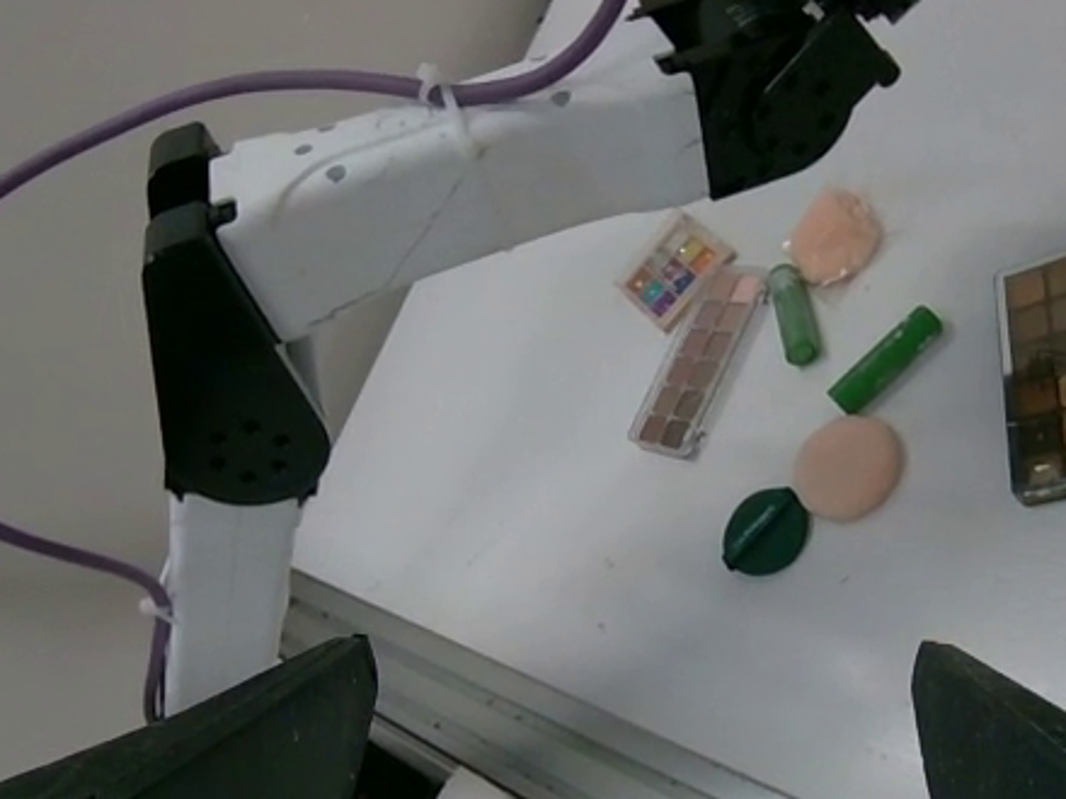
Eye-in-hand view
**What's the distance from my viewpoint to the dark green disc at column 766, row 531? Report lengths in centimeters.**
51.4 centimeters

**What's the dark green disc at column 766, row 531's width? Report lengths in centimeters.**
4.8 centimeters

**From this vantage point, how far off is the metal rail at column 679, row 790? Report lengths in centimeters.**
50.4 centimeters

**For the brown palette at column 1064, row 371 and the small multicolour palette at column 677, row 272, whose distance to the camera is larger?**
the small multicolour palette

